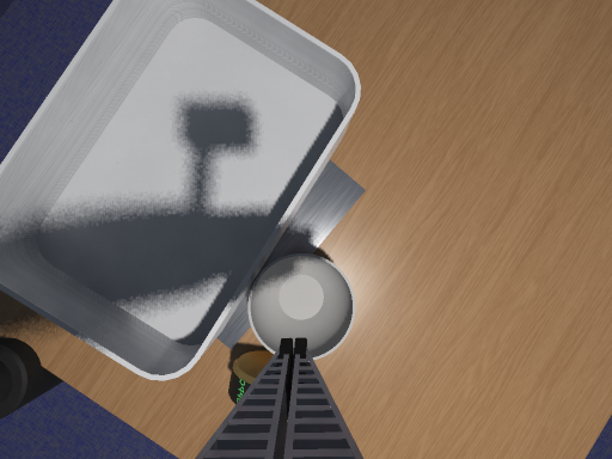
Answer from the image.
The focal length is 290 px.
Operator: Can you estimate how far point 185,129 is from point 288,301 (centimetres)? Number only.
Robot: 25.0
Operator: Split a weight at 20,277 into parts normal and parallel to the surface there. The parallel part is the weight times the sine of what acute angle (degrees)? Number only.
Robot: 90
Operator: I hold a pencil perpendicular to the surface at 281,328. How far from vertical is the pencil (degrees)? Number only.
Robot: 54
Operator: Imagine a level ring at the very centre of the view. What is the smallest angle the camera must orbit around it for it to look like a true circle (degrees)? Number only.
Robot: 3
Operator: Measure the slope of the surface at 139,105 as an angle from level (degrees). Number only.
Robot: 0
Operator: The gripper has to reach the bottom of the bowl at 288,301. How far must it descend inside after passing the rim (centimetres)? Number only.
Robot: 5.3
